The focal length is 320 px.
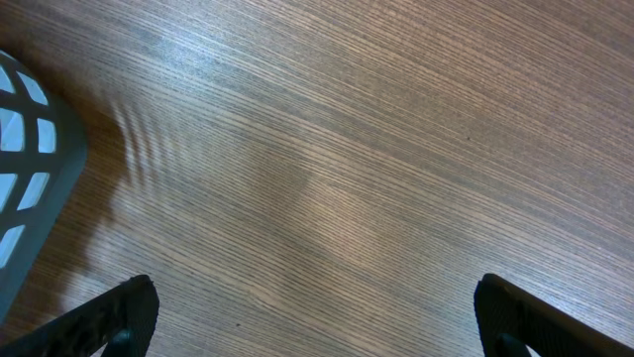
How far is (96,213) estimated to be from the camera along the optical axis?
218 mm

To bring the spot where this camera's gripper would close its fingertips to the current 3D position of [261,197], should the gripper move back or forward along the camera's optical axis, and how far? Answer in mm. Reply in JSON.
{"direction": "forward", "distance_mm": 130}

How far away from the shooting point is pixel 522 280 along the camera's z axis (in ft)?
0.79

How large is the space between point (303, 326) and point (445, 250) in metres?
0.12

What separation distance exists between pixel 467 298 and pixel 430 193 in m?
0.08

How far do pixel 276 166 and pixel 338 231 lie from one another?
0.06 m

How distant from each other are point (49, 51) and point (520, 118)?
13.11 inches

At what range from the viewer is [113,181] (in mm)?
218

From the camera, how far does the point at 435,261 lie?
0.23 meters

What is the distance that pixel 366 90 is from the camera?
0.23m

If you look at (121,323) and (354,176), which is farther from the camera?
(354,176)

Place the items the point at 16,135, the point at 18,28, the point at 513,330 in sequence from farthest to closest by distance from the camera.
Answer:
the point at 18,28
the point at 16,135
the point at 513,330

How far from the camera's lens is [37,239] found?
0.655 ft

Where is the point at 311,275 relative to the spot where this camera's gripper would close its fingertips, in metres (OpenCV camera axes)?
(-0.004, 0.034, 0.134)

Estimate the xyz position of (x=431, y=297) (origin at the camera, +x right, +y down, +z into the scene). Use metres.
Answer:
(0.083, 0.086, 0.236)

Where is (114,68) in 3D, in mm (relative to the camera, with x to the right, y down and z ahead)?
(-138, -75, 216)

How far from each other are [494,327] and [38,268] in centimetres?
27.3

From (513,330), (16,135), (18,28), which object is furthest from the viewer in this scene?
(18,28)

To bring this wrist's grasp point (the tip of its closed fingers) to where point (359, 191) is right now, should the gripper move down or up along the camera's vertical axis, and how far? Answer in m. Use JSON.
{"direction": "up", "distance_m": 0.025}

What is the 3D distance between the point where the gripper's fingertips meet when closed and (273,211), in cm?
13.5

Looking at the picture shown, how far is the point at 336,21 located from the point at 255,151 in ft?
0.35

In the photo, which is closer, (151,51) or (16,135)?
(16,135)

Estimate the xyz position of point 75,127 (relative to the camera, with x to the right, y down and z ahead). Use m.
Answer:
(-0.154, -0.033, 0.202)

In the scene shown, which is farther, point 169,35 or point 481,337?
point 169,35

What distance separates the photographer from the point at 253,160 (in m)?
0.22

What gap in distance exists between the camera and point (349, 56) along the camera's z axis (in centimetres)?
22.6

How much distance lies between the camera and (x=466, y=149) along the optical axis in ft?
0.77
